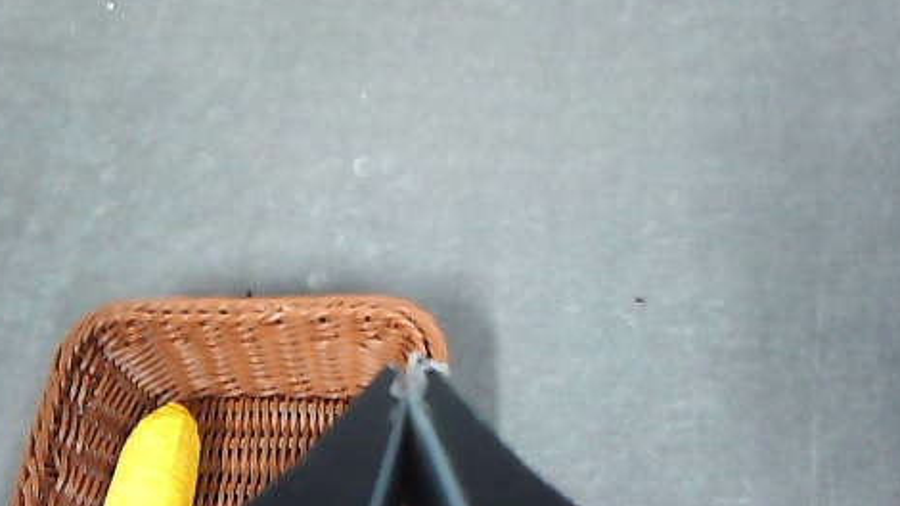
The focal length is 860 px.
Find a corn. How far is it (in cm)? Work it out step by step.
Position in the image: (154, 482)
Edge pixels: (115, 469), (194, 494)
Size in the image = sqrt((194 - 115)^2 + (494 - 469)^2) = 83 px
Actual size ≈ 3.9 cm
Depth = focal length * actual size / size in the image = 860 * 3.9 / 83 = 40.4 cm
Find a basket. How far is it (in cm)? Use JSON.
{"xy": [247, 338], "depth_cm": 43.5}
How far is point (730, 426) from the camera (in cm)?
43.5
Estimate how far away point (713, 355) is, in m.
0.455
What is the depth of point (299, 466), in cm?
9.5
